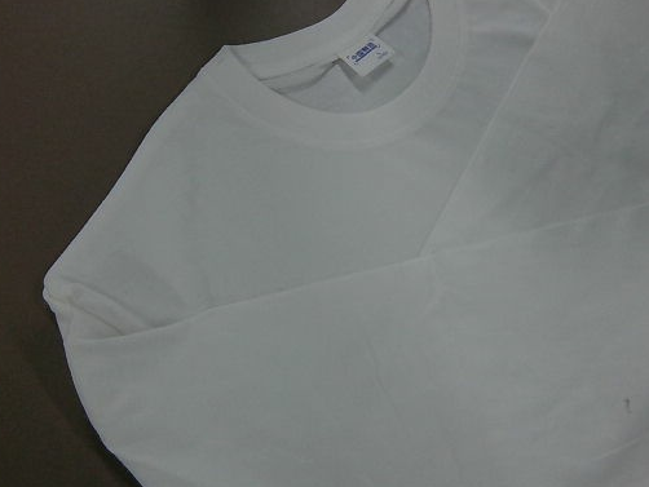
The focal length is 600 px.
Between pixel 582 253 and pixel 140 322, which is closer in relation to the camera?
pixel 140 322

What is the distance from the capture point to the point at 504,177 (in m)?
0.39

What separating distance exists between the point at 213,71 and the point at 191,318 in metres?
0.16

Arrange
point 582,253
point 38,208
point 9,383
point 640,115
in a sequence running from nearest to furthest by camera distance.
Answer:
point 9,383, point 38,208, point 582,253, point 640,115

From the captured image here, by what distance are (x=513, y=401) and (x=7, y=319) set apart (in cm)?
28.8

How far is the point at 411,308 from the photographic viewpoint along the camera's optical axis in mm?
357

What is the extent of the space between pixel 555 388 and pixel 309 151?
0.20 meters

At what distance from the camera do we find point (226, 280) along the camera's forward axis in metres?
0.35

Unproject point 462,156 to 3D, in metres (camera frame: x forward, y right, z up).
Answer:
(0.387, 0.089, 0.056)

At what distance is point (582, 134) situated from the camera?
1.306 feet

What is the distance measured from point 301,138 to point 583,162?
0.19m

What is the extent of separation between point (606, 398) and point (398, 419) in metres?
0.12

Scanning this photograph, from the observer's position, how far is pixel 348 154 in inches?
14.93

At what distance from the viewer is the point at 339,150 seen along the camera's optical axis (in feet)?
1.24

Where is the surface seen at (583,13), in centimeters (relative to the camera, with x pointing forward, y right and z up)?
(42.4, 18.6, 16.5)

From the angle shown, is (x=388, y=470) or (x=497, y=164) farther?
(x=497, y=164)

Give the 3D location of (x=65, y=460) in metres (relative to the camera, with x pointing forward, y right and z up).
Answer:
(0.319, -0.135, -0.113)

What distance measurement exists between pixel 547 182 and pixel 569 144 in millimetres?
34

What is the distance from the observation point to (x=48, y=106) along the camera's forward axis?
369 millimetres

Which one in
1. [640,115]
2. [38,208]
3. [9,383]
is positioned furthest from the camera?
[640,115]

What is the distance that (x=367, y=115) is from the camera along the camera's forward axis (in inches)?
15.25

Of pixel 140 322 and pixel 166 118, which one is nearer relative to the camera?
pixel 140 322

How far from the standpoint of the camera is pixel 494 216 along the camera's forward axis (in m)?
0.38
